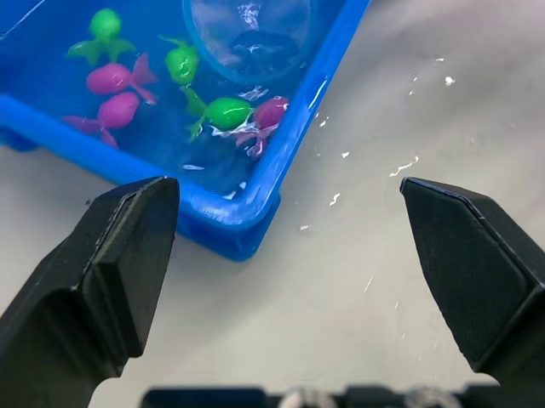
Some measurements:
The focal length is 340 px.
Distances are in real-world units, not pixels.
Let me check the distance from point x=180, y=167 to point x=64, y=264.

From point x=180, y=167 to point x=64, y=264 it is 0.136m.

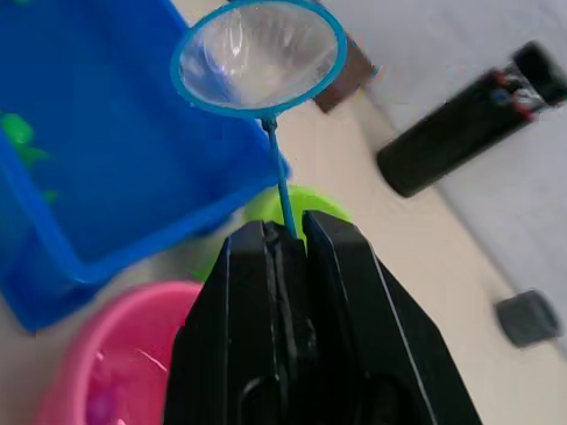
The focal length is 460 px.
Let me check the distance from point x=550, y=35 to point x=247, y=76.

From point x=550, y=35 to point x=247, y=76 it is 0.561m.

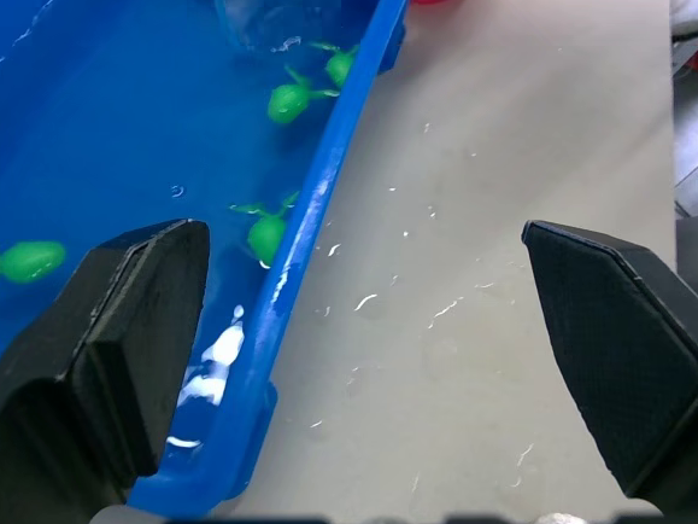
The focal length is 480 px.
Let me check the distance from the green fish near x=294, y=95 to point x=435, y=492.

From the green fish near x=294, y=95 to point x=435, y=492 it is 0.196m.

